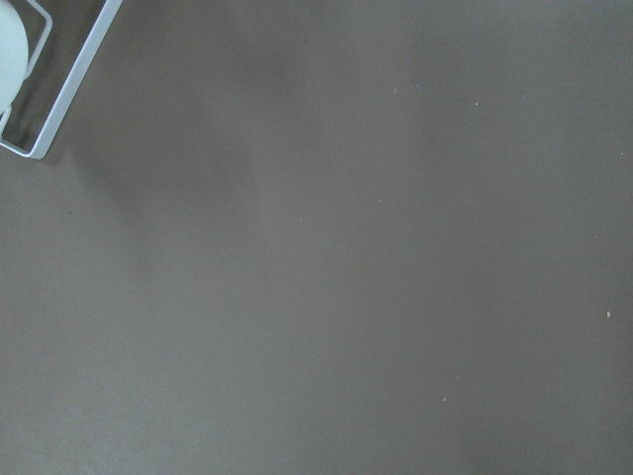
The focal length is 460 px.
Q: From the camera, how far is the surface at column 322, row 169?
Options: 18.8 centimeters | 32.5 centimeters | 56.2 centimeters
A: 32.5 centimeters
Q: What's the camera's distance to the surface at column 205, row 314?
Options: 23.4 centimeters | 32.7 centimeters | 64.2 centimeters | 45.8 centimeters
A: 32.7 centimeters
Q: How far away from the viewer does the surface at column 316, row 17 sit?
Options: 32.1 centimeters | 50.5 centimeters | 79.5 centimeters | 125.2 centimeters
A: 32.1 centimeters
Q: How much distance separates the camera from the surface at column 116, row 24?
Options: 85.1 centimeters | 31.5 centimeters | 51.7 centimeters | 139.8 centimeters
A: 31.5 centimeters
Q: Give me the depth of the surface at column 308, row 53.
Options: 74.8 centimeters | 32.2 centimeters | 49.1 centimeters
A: 32.2 centimeters
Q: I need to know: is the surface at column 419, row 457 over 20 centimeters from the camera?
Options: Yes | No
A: Yes
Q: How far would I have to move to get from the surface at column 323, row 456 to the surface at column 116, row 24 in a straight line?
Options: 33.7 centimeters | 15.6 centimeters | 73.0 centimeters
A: 33.7 centimeters
